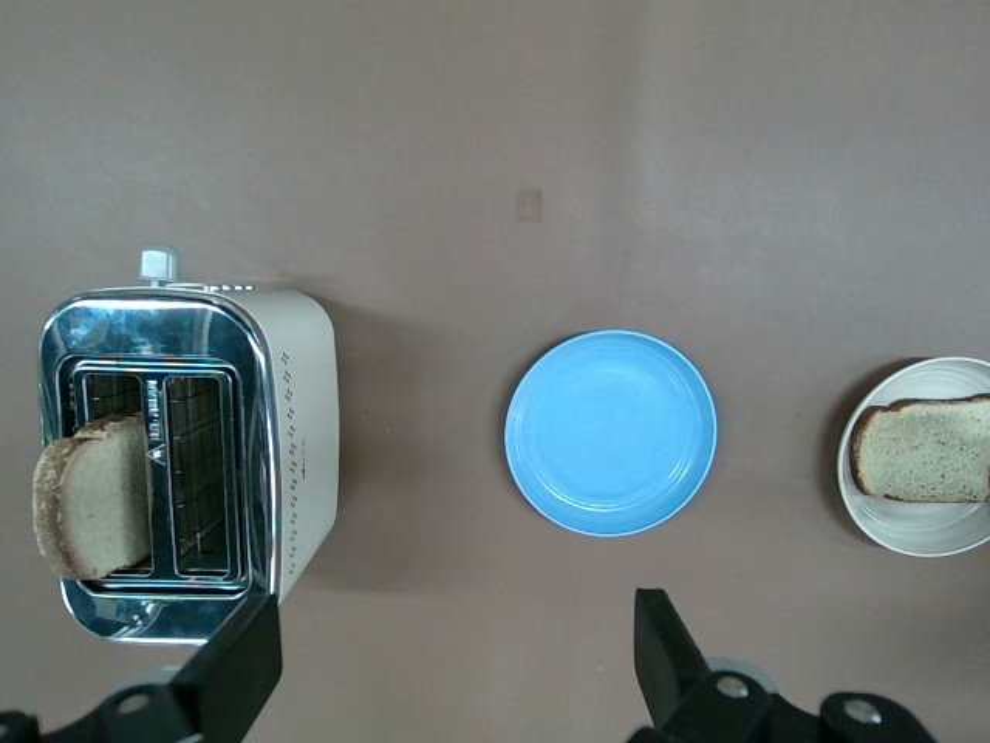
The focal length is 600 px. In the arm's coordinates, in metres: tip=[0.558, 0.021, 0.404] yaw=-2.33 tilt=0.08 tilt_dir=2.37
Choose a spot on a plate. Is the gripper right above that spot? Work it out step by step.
Plate: pixel (610, 421)
Where the gripper would land: (489, 369)
Offset right in the image ≈ 0.115 m
Offset up in the image ≈ -0.053 m
Image right, in the arm's axes = (cos(yaw), sin(yaw)) = (cos(-2.33), sin(-2.33)) = (-0.688, -0.725)
Image up, in the arm's axes = (-sin(yaw), cos(yaw)) = (0.725, -0.688)
Move = offset right × image right + offset up × image up = 0.115 × (-0.688, -0.725) + (-0.053) × (0.725, -0.688) = (-0.118, -0.047) m
Target = tip + move = (0.558, 0.021) + (-0.118, -0.047) = (0.440, -0.026) m
Length of the move = √((-0.118)² + (-0.047)²) = 0.127 m
Lined up (within 0.02 m)? 0.127 ≥ 0.02, so no
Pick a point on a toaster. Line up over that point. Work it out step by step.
Toaster: pixel (225, 370)
Where the gripper would land: (489, 369)
Offset right in the image ≈ -0.166 m
Offset up in the image ≈ 0.033 m
Image right, in the arm's axes = (cos(yaw), sin(yaw)) = (cos(-2.33), sin(-2.33)) = (-0.688, -0.725)
Image up, in the arm's axes = (-sin(yaw), cos(yaw)) = (0.725, -0.688)
Move = offset right × image right + offset up × image up = -0.166 × (-0.688, -0.725) + 0.033 × (0.725, -0.688) = (0.138, 0.098) m
Target = tip + move = (0.558, 0.021) + (0.138, 0.098) = (0.696, 0.119) m
Length of the move = √(0.138² + 0.098²) = 0.169 m
Lined up to begin with (within 0.02 m)? 0.169 ≥ 0.02, so no
